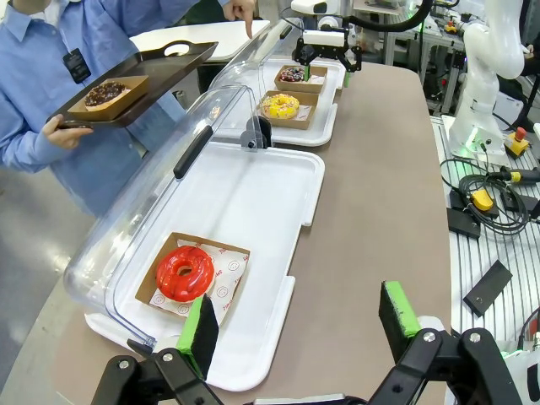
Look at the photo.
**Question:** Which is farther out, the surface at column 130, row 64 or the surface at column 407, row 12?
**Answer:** It would be the surface at column 407, row 12.

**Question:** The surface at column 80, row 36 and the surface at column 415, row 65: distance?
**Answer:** Best guess: 2746 millimetres.

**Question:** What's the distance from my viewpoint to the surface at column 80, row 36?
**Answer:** Approximately 510 millimetres.

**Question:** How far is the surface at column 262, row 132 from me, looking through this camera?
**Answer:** Estimated at 621 millimetres.

